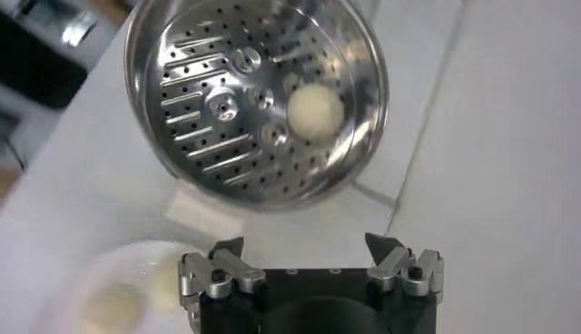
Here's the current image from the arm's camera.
**Question:** Would you say the spot at column 448, row 85 is behind the spot at column 556, row 31, depth-wise, from the camera's view? Write 1 for yes and 0 for no.
**Answer:** 0

**Question:** Does the camera see the spot at column 491, row 145 from a shorter distance than the spot at column 294, row 79? Write 1 for yes and 0 for no.
**Answer:** 0

**Question:** How far is the spot at column 381, row 55 from where the picture was taken?
**Answer:** Approximately 0.369 metres

